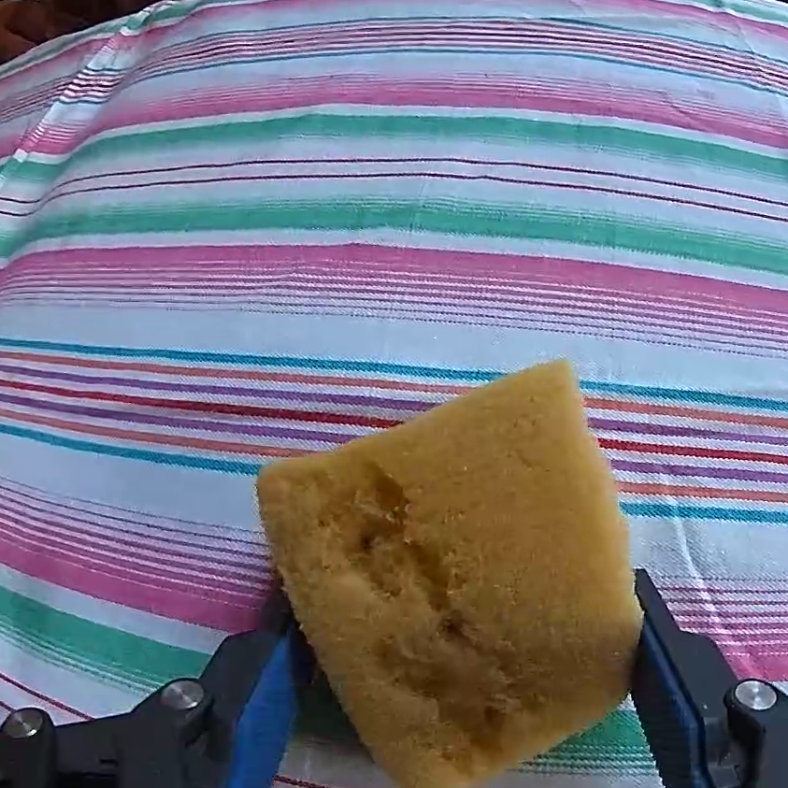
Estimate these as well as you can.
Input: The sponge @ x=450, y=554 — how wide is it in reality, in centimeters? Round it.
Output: ~6 centimeters
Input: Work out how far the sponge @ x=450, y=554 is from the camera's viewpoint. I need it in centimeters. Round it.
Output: ~9 centimeters
